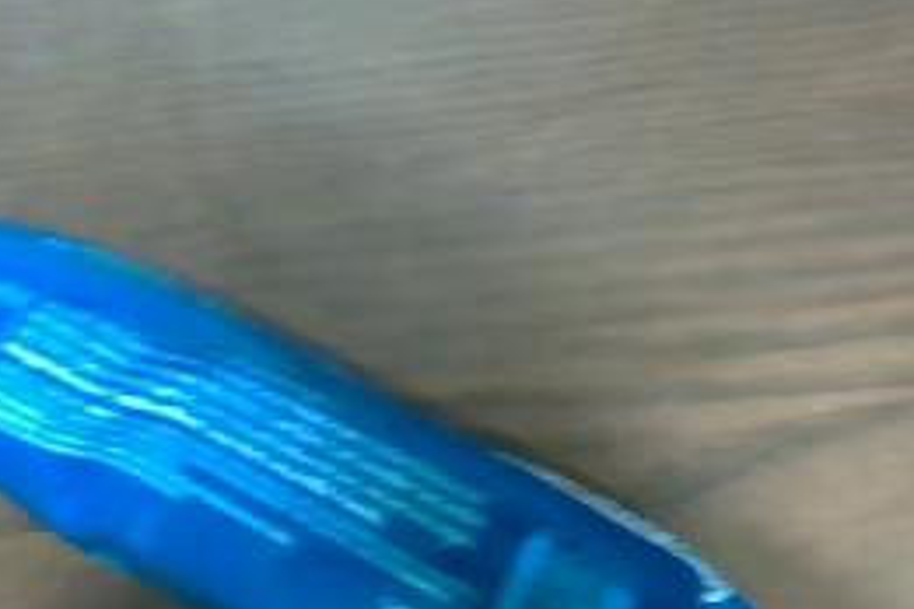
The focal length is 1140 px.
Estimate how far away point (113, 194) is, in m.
0.24
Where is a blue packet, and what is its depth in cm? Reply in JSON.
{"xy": [183, 442], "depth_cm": 17.4}
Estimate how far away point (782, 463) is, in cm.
21.3
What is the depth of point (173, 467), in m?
0.17
